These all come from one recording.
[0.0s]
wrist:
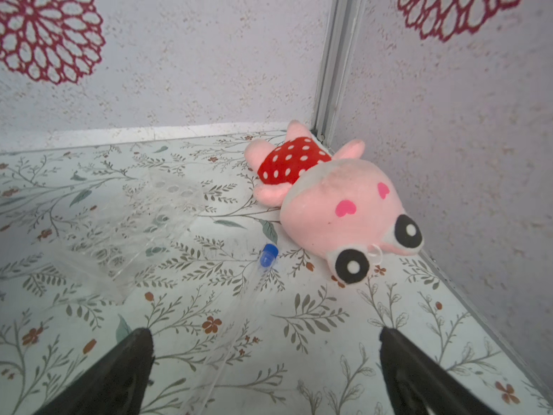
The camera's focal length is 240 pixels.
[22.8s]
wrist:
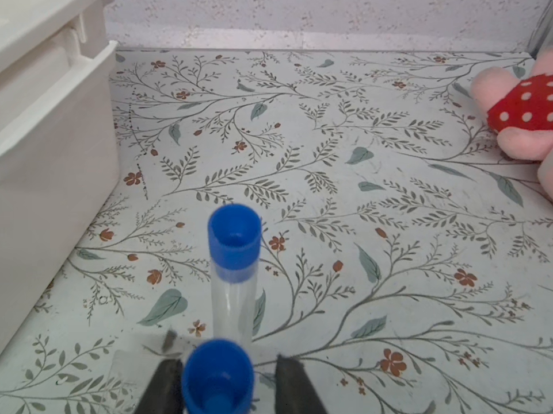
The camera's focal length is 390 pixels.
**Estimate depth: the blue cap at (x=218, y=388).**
Approx. 3.2 inches

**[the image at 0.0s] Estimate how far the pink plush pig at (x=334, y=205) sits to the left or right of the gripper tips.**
2.3 inches to the right

